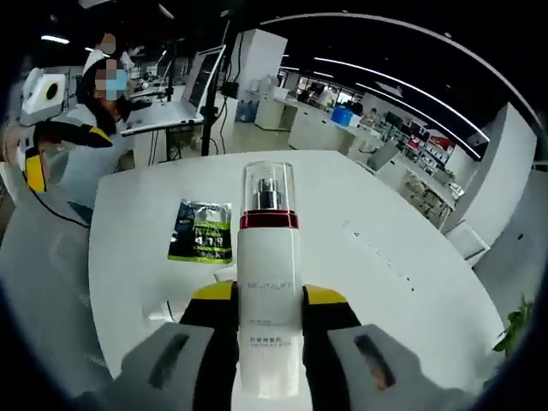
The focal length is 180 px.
[request] Okay, the white pump bottle near column 267, row 291 versus the surface at column 192, row 332: which one's closer to the camera?
[reply] That's the surface at column 192, row 332.
[request] What depth does the camera see the surface at column 211, row 223 at?
[reply] Roughly 350 mm from the viewpoint.
[request] Next: the surface at column 160, row 265 or the sachet near column 201, row 230, which is closer to the camera?
[reply] The surface at column 160, row 265 sits closer.
[request] Between the white pump bottle near column 267, row 291 and the sachet near column 201, row 230, what's the distance?
[reply] Close to 273 mm.
